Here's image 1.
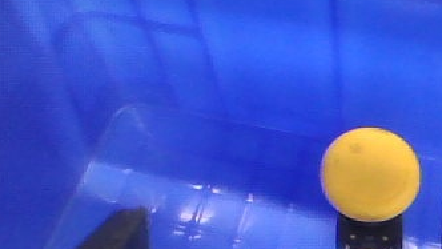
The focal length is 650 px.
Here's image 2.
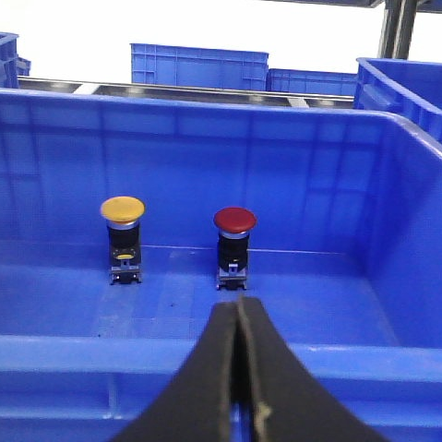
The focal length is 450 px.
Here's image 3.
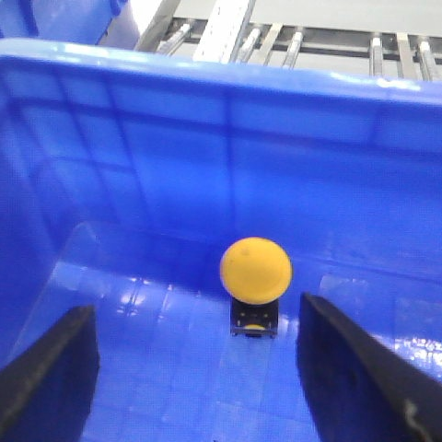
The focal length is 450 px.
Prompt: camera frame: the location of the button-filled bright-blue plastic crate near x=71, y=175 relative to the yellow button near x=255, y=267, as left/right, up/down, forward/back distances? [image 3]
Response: 11.8 cm left, 5.5 cm up, 7.0 cm forward

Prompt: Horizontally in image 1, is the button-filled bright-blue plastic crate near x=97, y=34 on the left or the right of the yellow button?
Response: left

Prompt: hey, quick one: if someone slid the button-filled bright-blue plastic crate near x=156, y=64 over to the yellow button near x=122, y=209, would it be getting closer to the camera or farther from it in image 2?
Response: closer

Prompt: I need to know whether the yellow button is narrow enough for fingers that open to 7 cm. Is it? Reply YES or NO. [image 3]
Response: YES

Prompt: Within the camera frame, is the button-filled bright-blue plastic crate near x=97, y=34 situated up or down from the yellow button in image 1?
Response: up

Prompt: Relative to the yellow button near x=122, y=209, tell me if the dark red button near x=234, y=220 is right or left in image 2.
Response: right

